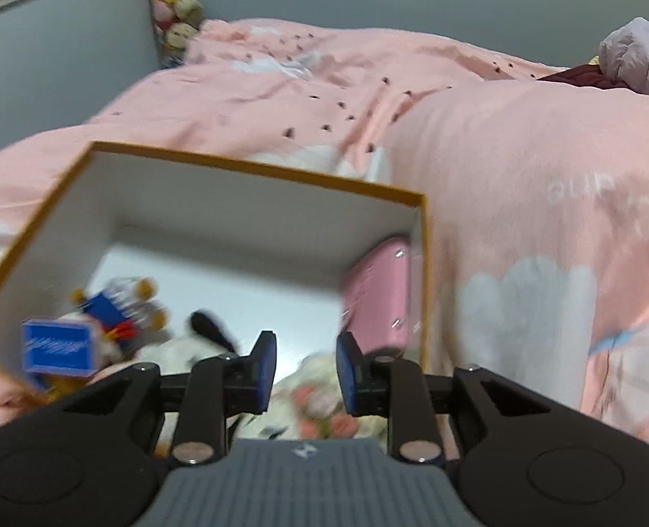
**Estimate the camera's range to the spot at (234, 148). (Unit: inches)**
15.2 inches

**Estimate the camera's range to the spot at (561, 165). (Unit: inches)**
8.0 inches

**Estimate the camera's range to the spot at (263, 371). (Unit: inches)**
4.1 inches

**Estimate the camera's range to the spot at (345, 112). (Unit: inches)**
17.6 inches

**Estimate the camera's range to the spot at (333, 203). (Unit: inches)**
11.7 inches

